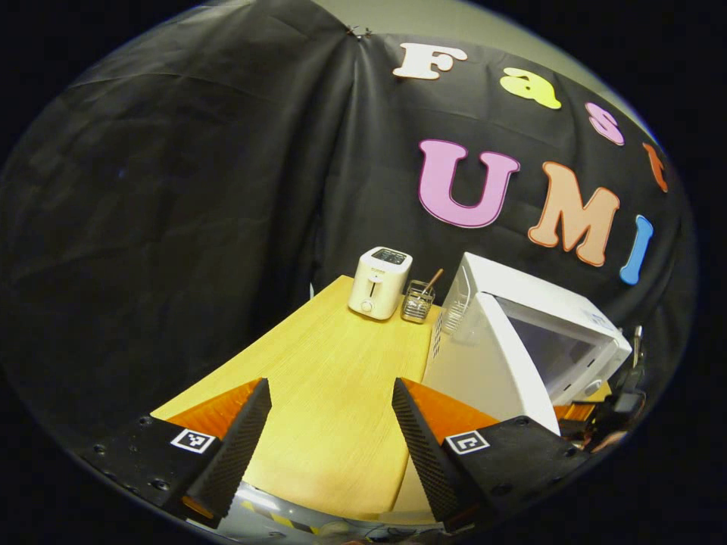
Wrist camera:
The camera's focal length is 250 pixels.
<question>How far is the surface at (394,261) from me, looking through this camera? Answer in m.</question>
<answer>0.610 m</answer>
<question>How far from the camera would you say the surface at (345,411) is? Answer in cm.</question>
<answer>31.9 cm</answer>
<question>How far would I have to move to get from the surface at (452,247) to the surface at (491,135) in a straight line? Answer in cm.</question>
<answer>44.8 cm</answer>
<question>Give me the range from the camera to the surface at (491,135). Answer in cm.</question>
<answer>56.3 cm</answer>
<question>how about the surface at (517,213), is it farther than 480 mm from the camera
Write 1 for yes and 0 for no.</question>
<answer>1</answer>
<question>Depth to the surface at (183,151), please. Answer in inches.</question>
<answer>11.1 in</answer>
